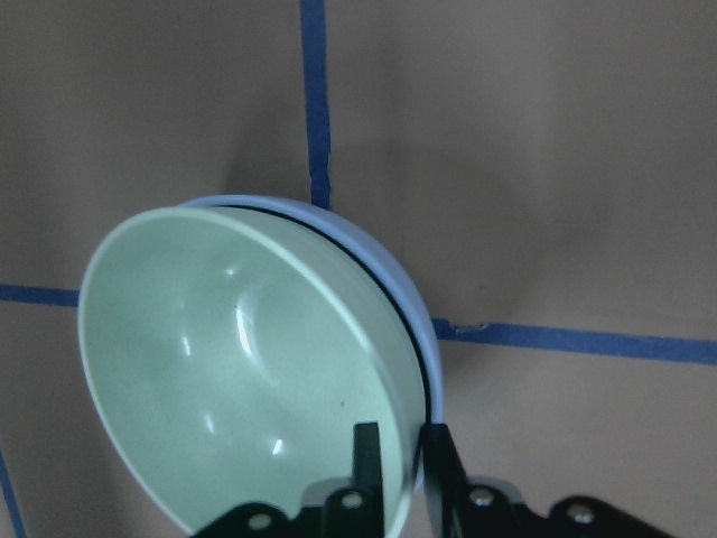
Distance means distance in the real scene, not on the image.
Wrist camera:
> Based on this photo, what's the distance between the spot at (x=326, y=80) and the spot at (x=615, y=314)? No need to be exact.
15 cm.
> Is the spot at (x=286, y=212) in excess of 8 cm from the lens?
Yes.
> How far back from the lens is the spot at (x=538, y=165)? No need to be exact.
19 cm.
